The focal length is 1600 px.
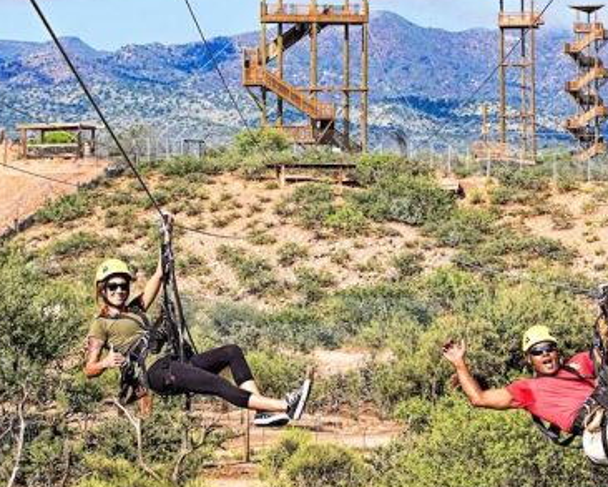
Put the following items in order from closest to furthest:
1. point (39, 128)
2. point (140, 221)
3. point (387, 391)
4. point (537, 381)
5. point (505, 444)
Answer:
1. point (537, 381)
2. point (505, 444)
3. point (387, 391)
4. point (140, 221)
5. point (39, 128)

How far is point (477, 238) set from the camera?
6325cm

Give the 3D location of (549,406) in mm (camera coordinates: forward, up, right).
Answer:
(15163, -1549, 2332)

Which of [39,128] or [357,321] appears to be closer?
[357,321]

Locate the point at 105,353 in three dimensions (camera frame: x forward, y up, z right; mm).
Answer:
(16174, -1105, -2001)

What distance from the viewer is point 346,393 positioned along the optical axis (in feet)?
156

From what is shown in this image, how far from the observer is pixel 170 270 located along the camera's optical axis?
1535 centimetres

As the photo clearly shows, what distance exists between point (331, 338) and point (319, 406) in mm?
5905

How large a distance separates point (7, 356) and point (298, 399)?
22.2m

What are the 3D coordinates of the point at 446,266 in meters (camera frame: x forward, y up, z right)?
(60.34, -0.88, 5.38)

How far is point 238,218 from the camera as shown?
213ft

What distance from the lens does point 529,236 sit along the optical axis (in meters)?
62.7

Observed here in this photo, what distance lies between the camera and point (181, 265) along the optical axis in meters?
60.3

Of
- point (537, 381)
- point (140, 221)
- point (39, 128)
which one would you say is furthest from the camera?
point (39, 128)

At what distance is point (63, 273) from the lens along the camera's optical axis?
58559 mm

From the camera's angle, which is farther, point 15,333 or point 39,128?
point 39,128

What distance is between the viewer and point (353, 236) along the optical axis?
63.3 meters

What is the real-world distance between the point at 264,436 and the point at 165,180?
26690 mm

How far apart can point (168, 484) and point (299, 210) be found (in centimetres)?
3422

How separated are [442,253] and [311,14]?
1191 cm

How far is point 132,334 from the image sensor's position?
1599cm

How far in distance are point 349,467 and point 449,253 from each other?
95.7ft
